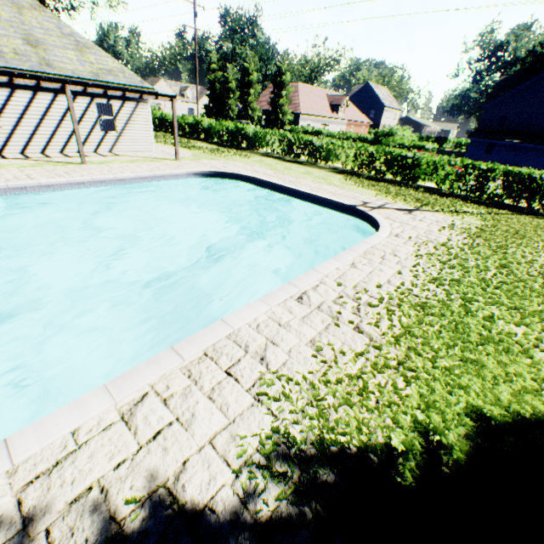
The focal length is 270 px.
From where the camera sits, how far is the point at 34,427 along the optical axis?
258 centimetres

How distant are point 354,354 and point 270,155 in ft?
67.9

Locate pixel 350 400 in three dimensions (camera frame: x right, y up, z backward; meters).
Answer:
(0.92, -1.51, -3.20)

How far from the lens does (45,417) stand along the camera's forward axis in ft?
8.76

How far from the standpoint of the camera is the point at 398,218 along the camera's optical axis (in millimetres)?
10078

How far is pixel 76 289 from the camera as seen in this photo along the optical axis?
28.2ft

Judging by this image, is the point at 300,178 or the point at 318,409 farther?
the point at 300,178

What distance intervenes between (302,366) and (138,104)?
1855 centimetres

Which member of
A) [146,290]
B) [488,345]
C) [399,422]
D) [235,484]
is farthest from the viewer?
[146,290]

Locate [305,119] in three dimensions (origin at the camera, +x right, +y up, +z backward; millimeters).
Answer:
(5238, 23805, -42438)

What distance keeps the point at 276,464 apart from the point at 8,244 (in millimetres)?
11862

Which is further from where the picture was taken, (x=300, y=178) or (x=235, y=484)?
(x=300, y=178)

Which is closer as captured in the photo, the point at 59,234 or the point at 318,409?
the point at 318,409

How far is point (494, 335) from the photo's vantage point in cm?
453

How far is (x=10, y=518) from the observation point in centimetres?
206

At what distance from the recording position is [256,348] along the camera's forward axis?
12.5 feet

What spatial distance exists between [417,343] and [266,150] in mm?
22579

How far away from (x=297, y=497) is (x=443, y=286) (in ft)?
17.1

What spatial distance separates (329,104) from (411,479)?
186ft

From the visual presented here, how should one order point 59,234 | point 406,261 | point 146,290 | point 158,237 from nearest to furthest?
point 406,261 < point 146,290 < point 59,234 < point 158,237

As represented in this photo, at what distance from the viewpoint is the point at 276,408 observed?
118 inches

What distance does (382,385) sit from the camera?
3.46m

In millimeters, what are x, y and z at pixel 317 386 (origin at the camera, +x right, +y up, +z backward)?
(560, -1408, -3350)
